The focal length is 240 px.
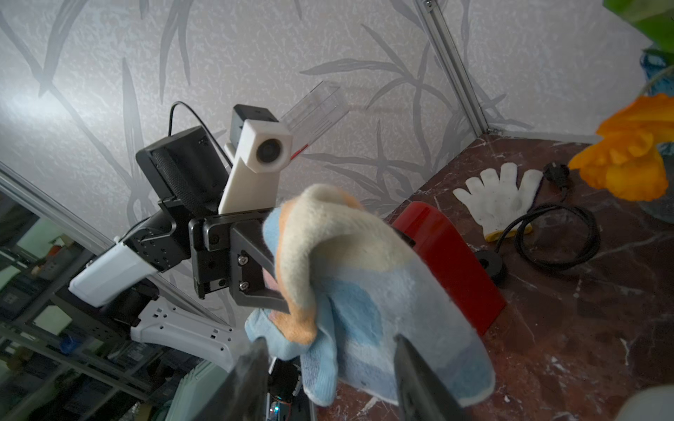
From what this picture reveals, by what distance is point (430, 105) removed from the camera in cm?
69.0

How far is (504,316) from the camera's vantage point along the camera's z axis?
0.36 meters

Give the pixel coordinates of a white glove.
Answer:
(500, 196)

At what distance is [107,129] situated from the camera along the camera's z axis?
1.922ft

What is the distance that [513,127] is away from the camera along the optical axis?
63.1cm

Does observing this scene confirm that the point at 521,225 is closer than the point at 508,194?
Yes

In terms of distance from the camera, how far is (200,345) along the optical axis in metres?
0.43

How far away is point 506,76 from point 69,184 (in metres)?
1.11

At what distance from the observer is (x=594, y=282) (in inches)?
12.41

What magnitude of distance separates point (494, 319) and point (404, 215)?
207mm

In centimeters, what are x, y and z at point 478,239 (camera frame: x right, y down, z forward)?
(29.9, 5.0, 47.3)

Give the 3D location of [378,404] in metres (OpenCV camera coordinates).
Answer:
(0.080, 0.293, 0.388)

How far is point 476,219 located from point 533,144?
226mm

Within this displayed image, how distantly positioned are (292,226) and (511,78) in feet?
2.27

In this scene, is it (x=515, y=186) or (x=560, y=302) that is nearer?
(x=560, y=302)

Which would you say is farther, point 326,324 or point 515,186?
point 515,186

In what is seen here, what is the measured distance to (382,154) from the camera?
2.358 ft

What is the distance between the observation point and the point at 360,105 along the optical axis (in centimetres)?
66.3
